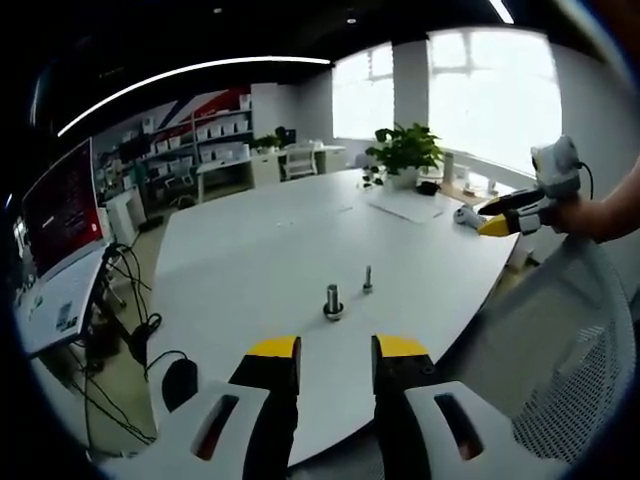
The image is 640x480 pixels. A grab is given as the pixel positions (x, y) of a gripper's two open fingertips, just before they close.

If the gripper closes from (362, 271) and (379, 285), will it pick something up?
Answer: Yes

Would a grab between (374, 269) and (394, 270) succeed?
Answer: No

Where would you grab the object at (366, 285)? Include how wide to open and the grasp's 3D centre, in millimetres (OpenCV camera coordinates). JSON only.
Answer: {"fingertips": [[357, 278], [379, 279]], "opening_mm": 43, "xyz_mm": [73, 72, 404]}

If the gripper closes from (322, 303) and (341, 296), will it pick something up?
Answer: Yes

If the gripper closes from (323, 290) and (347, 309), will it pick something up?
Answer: Yes

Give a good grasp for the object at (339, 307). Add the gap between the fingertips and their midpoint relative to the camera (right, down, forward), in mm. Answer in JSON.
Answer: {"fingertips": [[317, 300], [348, 302]], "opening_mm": 54, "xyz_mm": [4, 100, 348]}

